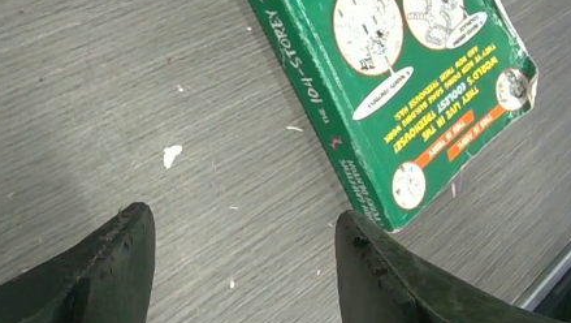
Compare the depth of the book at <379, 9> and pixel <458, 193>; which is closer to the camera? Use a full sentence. Of the book at <379, 9> and pixel <458, 193>, the shallower in depth is the book at <379, 9>.
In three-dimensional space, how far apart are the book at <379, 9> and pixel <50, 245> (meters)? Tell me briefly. Straight-line distance, the book at <379, 9> to pixel <50, 245>: 0.176 metres.
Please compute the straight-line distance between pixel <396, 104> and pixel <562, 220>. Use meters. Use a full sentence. The distance from pixel <396, 104> to pixel <562, 220> is 0.217 metres.
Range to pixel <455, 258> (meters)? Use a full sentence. The distance between the lens and pixel <455, 258> is 0.339 metres.
